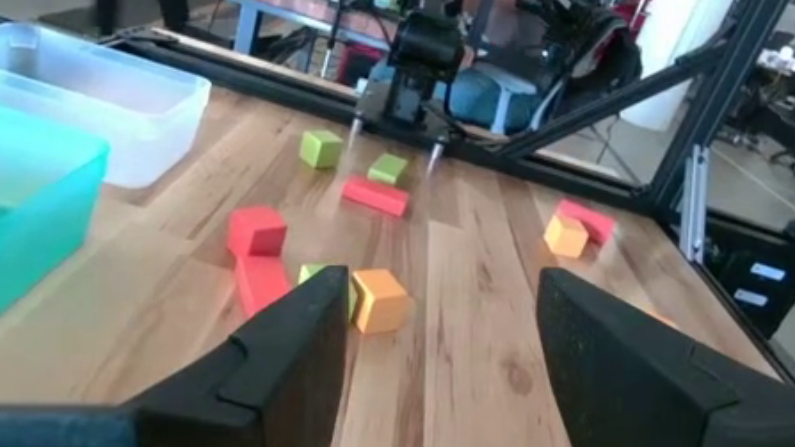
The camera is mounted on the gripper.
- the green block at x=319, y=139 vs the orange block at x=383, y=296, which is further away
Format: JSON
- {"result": "green block"}
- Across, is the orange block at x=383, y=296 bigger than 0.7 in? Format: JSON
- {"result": true}
